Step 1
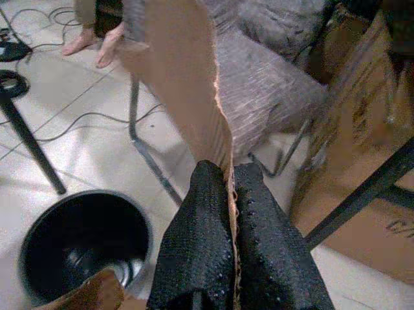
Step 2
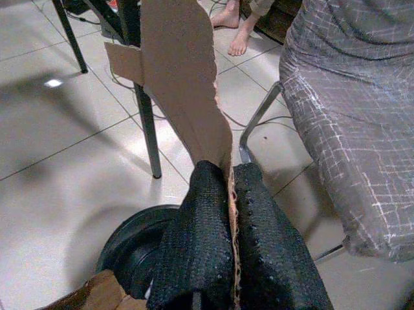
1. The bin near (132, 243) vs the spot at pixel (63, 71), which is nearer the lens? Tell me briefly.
It's the bin near (132, 243).
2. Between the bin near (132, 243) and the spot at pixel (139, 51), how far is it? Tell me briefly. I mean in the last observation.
I get 503 millimetres.
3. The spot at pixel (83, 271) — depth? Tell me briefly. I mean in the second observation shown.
Close to 685 millimetres.
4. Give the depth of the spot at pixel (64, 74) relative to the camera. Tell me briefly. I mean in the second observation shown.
1060 millimetres from the camera.
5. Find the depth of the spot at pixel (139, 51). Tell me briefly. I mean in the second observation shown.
Its depth is about 160 millimetres.
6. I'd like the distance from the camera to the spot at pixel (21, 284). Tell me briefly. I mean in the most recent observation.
655 millimetres from the camera.
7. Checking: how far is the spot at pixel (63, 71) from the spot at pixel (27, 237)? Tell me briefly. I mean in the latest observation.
About 673 millimetres, straight-line.
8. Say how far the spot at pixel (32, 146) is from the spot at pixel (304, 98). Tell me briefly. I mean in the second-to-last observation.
Somewhere around 712 millimetres.
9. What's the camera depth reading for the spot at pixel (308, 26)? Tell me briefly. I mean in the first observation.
It's roughly 954 millimetres from the lens.
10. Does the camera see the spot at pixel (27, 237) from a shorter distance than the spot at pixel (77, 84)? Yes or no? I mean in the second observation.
yes
